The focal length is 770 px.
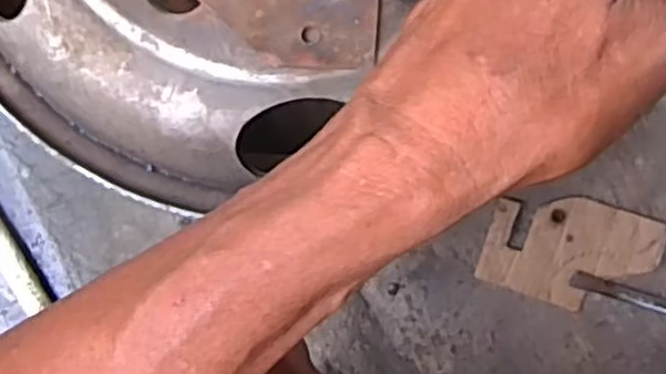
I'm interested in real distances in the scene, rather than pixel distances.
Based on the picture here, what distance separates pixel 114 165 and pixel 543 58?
0.298m

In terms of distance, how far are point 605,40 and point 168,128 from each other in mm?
270

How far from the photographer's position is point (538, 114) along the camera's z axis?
210mm

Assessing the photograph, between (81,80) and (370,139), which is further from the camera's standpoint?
(81,80)

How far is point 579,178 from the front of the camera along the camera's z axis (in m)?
0.651

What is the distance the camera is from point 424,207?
21.0cm

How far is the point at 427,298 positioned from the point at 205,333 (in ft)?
1.505

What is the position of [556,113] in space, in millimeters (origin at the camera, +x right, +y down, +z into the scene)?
(60, -20, 211)

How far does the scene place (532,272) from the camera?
2.142ft

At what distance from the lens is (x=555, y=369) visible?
2.182ft

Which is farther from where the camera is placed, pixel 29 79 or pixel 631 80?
pixel 29 79

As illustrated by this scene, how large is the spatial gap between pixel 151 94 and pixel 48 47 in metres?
0.061

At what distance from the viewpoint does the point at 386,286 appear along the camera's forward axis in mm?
648

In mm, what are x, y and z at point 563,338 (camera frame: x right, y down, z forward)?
(200, 131, 664)

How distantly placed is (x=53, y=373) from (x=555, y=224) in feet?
1.666

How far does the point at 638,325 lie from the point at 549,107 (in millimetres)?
520

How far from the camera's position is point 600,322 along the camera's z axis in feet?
2.176

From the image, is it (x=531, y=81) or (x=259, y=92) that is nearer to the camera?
(x=531, y=81)

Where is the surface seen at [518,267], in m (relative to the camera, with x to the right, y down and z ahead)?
(0.156, 0.068, 0.651)

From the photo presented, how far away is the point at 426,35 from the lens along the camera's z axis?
23.1 cm

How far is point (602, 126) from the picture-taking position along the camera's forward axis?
0.215 meters
